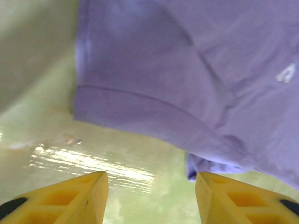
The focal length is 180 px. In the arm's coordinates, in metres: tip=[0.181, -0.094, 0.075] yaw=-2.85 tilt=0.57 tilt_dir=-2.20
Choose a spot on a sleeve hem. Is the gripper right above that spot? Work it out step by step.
Sleeve hem: at (131, 96)
Spot straight below the gripper: (117, 134)
Offset right in the image ~ 0.012 m
Offset up in the image ~ 0.033 m
Image right, in the arm's axes = (cos(yaw), sin(yaw)) = (cos(-2.85), sin(-2.85)) = (-0.958, -0.287)
Image up, in the arm's axes = (-sin(yaw), cos(yaw)) = (0.287, -0.958)
Move = offset right * image right + offset up * image up = 0.012 * (-0.958, -0.287) + 0.033 * (0.287, -0.958) = (-0.002, -0.035) m
New position = tip + move = (0.181, -0.094) + (-0.002, -0.035) = (0.179, -0.129) m
Length of the move = sqrt((-0.002)**2 + (-0.035)**2) = 0.035 m
Lined up (within 0.02 m)? 0.035 >= 0.02, so no
